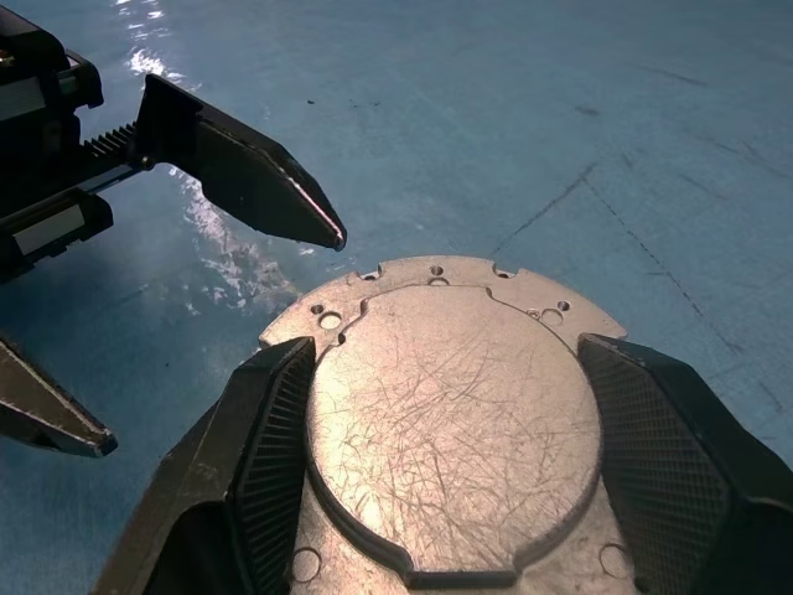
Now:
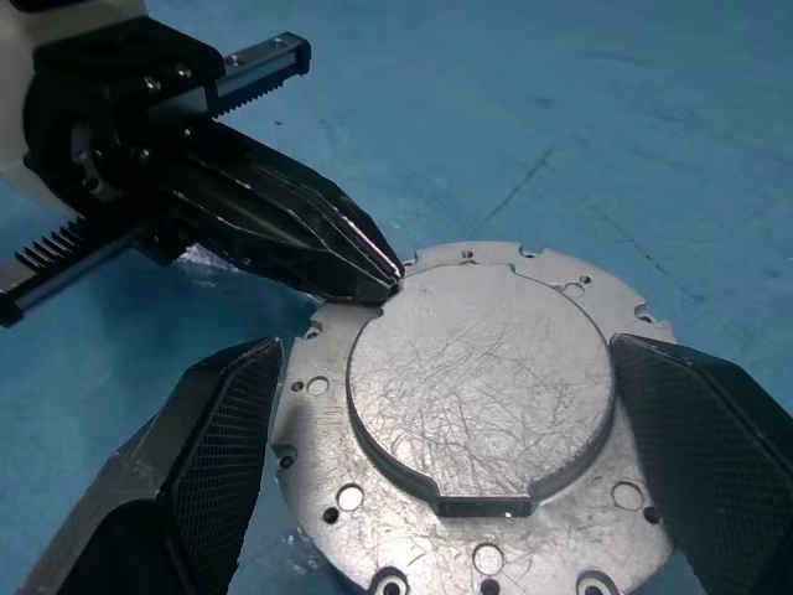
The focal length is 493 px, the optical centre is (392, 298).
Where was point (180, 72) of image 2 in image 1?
moved
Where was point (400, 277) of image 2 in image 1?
moved
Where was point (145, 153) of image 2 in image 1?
moved
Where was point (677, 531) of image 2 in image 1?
on the gripper
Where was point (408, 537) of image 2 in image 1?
out of view
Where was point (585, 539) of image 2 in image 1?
out of view
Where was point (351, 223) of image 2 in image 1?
moved
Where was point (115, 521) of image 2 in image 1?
on the gripper
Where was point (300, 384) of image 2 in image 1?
hidden
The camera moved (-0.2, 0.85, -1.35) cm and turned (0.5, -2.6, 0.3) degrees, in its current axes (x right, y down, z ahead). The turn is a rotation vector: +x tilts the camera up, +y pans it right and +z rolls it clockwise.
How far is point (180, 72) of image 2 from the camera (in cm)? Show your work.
Same point in image 1: it moved, so can't triangulate
Depth ≈ 12.0 cm
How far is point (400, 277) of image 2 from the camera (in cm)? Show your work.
Same point in image 1: it moved, so can't triangulate
Depth ≈ 12.7 cm
